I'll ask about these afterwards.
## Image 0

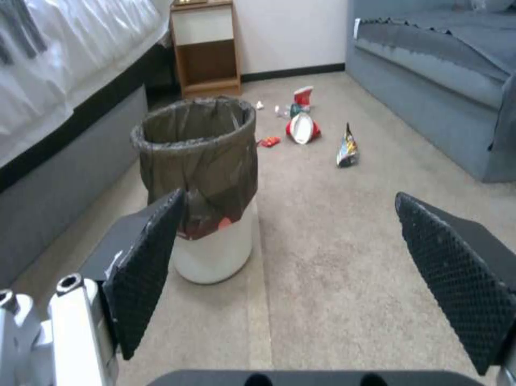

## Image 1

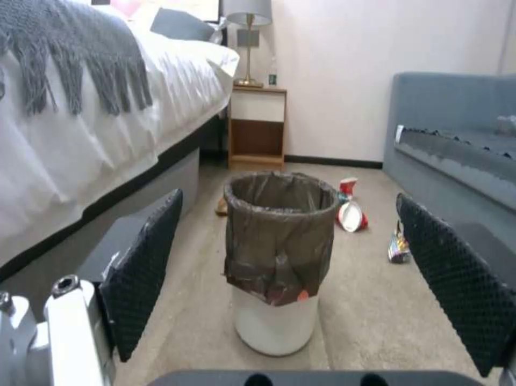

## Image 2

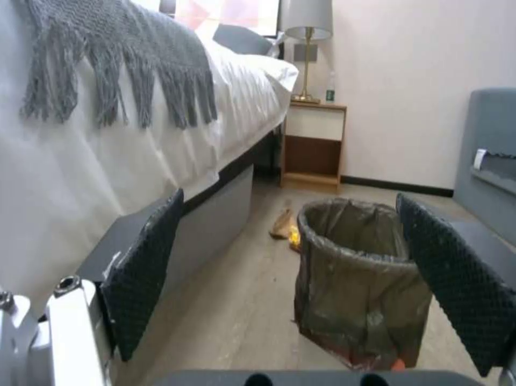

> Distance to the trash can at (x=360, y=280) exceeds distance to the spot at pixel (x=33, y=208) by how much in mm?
117 mm
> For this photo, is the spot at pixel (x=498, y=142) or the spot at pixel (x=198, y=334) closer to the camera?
The spot at pixel (x=198, y=334)
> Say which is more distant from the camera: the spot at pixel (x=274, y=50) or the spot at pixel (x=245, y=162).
The spot at pixel (x=274, y=50)
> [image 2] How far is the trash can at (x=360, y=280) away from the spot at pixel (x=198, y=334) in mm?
393 mm
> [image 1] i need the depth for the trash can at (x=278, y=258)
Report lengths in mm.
485 mm
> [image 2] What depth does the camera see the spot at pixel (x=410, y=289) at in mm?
373 mm
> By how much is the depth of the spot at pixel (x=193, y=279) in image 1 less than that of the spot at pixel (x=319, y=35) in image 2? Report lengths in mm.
907 mm
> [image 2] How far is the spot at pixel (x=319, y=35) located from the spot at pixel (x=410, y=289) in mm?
1570 mm
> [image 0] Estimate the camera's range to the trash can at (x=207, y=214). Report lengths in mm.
484 mm
